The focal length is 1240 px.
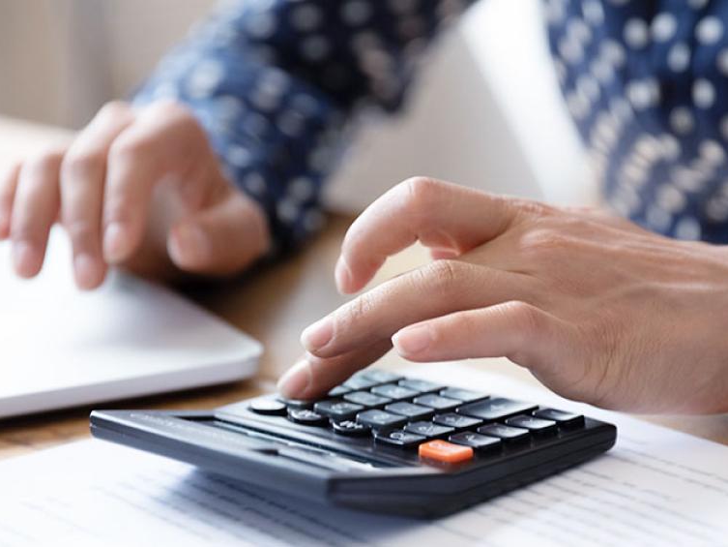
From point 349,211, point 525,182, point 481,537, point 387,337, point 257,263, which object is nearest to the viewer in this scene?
point 481,537

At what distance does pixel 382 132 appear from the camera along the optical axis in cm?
255

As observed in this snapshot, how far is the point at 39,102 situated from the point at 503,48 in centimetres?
85

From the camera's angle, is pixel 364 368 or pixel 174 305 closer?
pixel 364 368

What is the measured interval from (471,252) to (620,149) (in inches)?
17.9

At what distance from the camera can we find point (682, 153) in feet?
2.87

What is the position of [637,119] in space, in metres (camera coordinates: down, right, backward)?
(-0.11, 0.20, -0.88)

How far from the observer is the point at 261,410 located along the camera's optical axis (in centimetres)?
49

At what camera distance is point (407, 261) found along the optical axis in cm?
82

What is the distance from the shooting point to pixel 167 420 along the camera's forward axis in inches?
18.4

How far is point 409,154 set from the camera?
102 inches

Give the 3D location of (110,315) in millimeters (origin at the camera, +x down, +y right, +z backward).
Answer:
(23, -139, -696)

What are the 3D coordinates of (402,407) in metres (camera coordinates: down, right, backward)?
(0.05, 0.01, -0.48)

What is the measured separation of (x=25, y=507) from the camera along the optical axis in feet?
1.47

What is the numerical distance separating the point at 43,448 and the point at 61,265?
11.4 inches

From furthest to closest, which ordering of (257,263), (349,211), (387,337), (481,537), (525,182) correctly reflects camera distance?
(525,182) → (349,211) → (257,263) → (387,337) → (481,537)

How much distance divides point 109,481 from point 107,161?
323 millimetres

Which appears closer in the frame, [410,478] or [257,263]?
[410,478]

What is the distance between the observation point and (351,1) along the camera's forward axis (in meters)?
1.07

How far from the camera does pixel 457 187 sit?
541 millimetres

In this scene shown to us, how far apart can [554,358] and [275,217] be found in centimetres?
45

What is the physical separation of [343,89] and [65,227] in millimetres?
431

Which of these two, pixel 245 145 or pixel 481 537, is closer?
pixel 481 537
